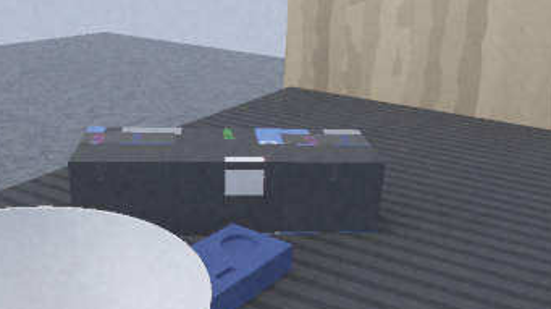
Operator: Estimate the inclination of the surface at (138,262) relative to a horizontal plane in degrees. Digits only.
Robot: 71
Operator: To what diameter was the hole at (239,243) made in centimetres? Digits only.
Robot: 2.6
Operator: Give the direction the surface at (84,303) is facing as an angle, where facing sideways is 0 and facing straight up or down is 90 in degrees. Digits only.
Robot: 33
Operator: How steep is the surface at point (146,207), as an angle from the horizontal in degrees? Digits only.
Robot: 90
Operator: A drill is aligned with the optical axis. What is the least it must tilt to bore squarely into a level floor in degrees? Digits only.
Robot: 71
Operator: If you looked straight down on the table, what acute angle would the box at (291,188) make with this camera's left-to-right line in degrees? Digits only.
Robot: 7
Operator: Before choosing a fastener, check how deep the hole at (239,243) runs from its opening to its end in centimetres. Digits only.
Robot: 0.4
